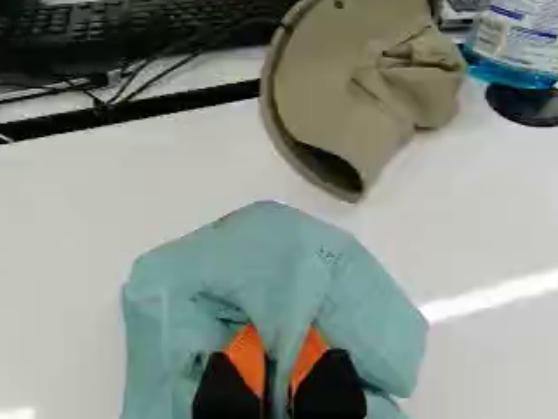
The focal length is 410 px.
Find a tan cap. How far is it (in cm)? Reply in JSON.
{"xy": [364, 70], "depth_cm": 41.7}
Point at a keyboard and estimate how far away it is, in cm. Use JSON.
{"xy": [70, 39], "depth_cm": 44.7}
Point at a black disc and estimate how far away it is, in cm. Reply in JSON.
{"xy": [538, 108], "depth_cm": 43.5}
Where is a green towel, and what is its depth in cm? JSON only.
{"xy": [190, 303], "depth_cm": 18.0}
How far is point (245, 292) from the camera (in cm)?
16.6
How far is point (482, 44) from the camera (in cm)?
44.2
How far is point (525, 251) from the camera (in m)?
0.332
